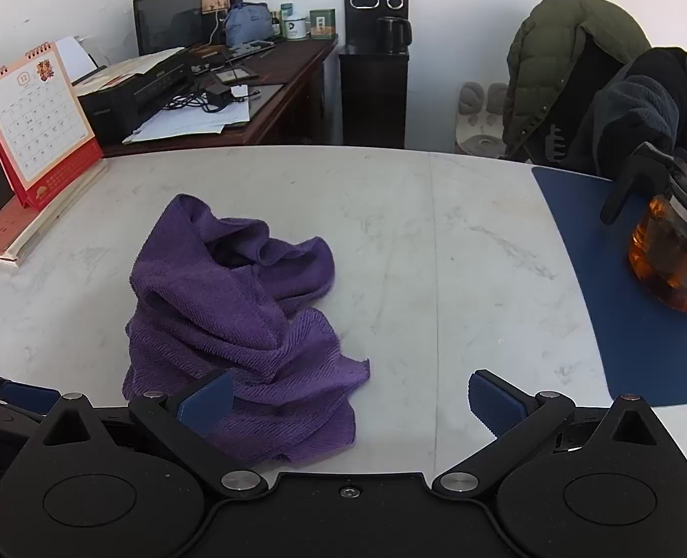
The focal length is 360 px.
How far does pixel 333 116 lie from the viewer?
1834mm

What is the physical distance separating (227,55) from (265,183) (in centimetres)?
102.9

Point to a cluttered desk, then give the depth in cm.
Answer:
(225, 94), 74.5 cm

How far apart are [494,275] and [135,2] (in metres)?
1.385

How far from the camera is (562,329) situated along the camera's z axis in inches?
11.53

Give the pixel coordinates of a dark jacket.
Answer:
(651,109)

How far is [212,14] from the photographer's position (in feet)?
4.484

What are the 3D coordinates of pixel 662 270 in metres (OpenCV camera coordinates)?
(0.352, -0.010, 0.296)

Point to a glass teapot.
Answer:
(685,253)

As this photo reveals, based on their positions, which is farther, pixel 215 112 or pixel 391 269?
pixel 215 112

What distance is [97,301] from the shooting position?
13.43 inches

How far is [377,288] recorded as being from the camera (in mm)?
338

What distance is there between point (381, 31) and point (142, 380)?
1.678 meters

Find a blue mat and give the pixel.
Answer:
(642,297)

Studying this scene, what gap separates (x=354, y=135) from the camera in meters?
1.684

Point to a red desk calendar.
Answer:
(36, 129)

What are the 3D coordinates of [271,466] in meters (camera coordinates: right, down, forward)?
(-0.049, 0.126, 0.225)

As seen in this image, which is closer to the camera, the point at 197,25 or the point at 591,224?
the point at 591,224

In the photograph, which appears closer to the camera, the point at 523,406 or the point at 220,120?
the point at 523,406

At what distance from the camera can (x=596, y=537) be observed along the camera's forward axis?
3.5 centimetres

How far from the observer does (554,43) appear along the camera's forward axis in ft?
2.639

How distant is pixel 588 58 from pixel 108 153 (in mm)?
1368
